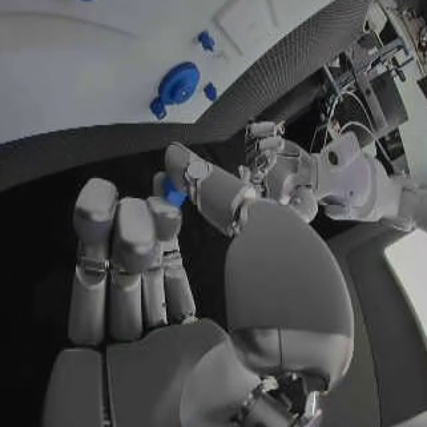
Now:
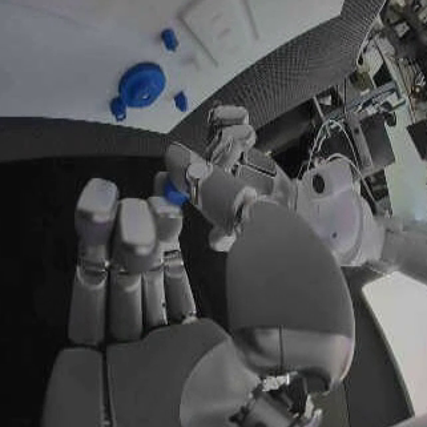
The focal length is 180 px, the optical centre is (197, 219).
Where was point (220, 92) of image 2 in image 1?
[242, 77]
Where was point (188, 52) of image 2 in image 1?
[219, 48]
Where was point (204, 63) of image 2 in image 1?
[231, 55]
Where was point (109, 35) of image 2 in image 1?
[154, 43]
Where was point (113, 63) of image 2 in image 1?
[156, 67]
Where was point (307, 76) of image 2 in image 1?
[319, 48]
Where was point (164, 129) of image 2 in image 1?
[193, 119]
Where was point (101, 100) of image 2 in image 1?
[142, 103]
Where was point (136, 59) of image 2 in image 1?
[175, 61]
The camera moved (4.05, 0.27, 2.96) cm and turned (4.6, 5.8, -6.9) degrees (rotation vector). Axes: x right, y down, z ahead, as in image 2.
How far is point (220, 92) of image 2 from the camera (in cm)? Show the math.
In image 1: (242, 77)
Lens distortion: too large to triangulate
Depth by eye ~ 32.2 cm
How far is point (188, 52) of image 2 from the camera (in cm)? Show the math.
In image 1: (219, 48)
Lens distortion: too large to triangulate
Depth by eye ~ 19.0 cm
